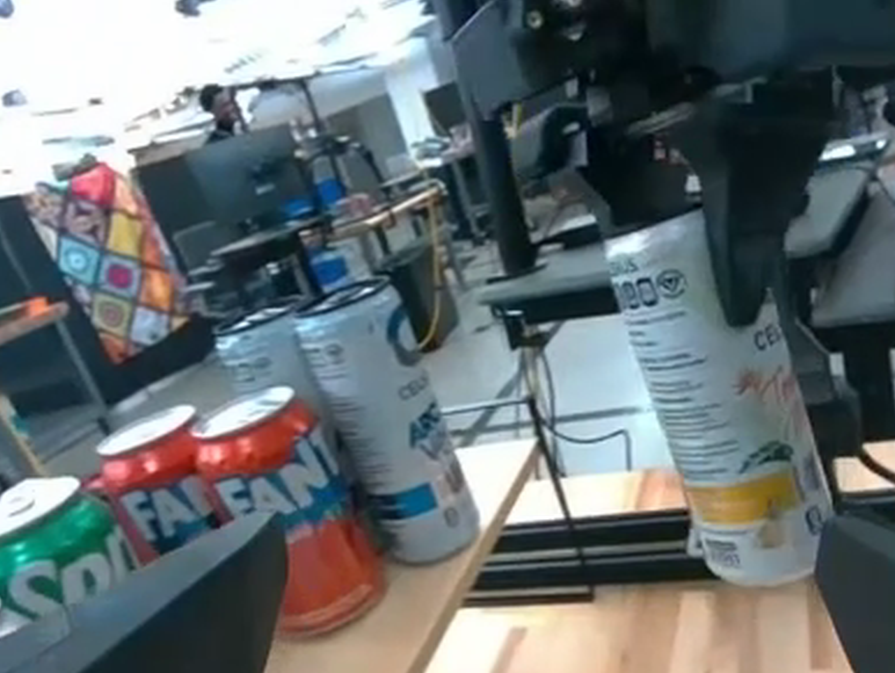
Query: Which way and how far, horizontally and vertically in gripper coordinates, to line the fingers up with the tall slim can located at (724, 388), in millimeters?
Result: right by 79mm and down by 32mm
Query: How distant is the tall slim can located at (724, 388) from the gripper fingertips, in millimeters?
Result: 195mm
